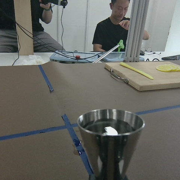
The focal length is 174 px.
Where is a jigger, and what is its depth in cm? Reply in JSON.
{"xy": [111, 139], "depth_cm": 10.8}
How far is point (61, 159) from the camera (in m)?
0.243
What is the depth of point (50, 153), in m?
0.251
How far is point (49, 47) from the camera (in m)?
1.444
